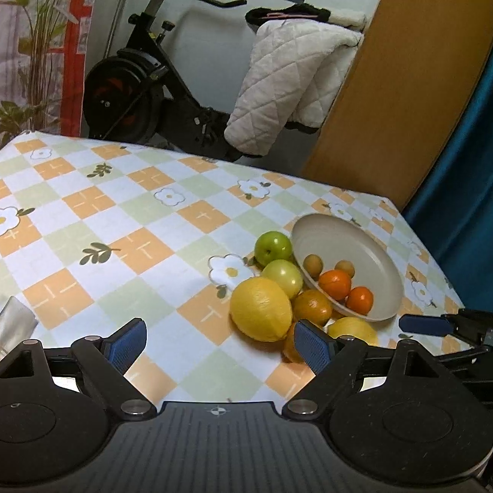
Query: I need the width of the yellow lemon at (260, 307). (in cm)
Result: 5.7 centimetres
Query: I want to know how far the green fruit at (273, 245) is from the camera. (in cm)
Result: 32.4 centimetres
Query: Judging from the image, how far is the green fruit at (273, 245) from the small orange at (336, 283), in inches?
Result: 3.5 inches
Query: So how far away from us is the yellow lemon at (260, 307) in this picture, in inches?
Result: 9.7 inches
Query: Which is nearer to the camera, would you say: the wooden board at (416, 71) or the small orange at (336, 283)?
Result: The small orange
